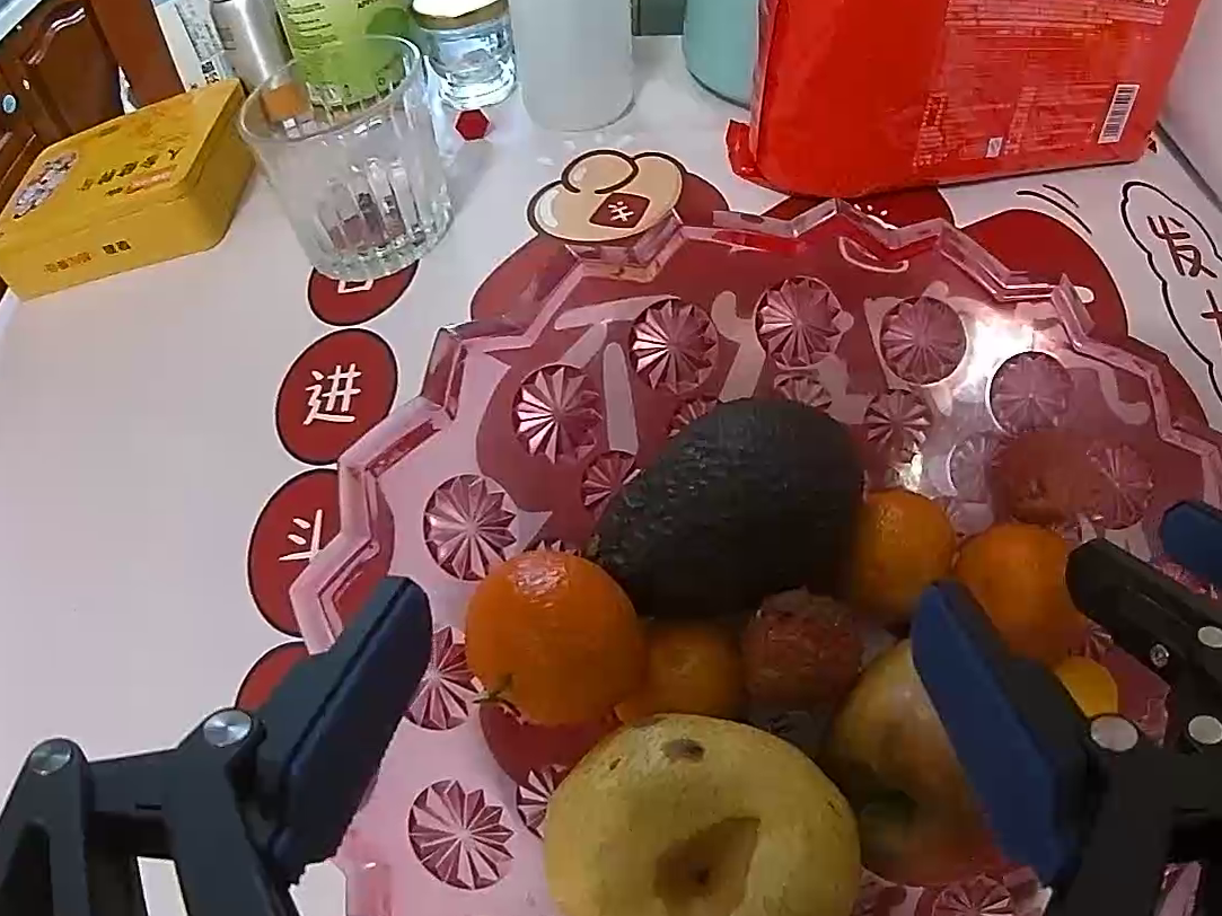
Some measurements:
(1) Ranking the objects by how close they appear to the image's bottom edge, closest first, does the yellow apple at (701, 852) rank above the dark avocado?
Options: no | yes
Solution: yes
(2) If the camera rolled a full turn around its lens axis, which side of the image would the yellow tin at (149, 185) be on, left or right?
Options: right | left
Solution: left
